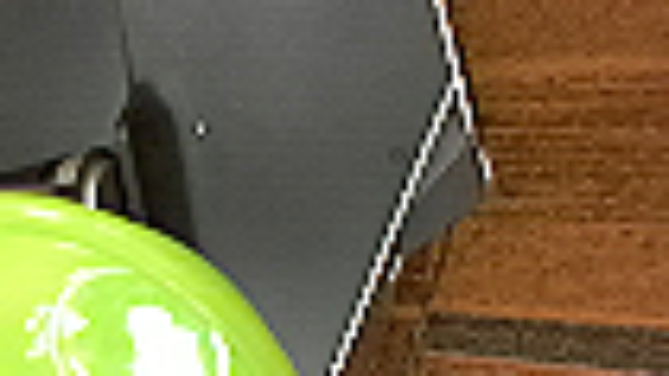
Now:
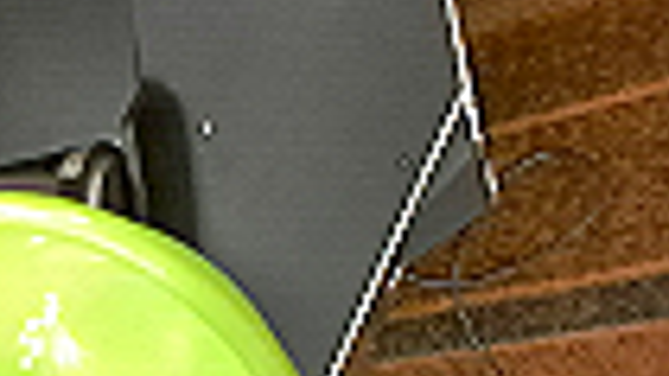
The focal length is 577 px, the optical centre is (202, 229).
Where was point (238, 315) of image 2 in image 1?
on the gripper
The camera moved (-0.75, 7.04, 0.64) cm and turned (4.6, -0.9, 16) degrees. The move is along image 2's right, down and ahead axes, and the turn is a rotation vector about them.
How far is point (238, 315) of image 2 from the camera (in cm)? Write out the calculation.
Match in image 1: it moves with the camera, so can't triangulate
Estimated depth ~ 11.1 cm
